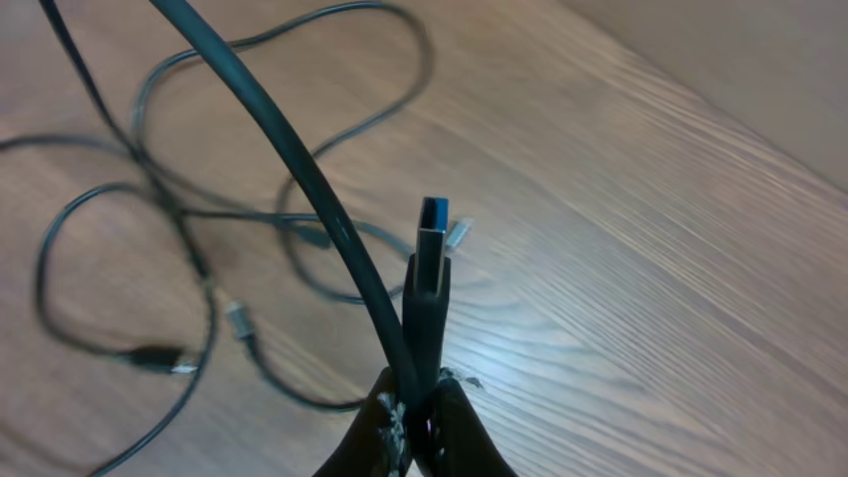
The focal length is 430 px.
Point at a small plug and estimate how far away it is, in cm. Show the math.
Pixel: (166, 359)
Opposite edges: (123, 359), (192, 359)
Size in pixels = 192 - 123 = 69 px
Physical size: about 4.7 cm
Distance = focal length * physical size / size in pixels = 430 * 4.7 / 69 = 29.3 cm
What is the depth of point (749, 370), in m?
0.351
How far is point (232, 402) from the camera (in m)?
0.299
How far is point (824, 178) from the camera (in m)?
0.386
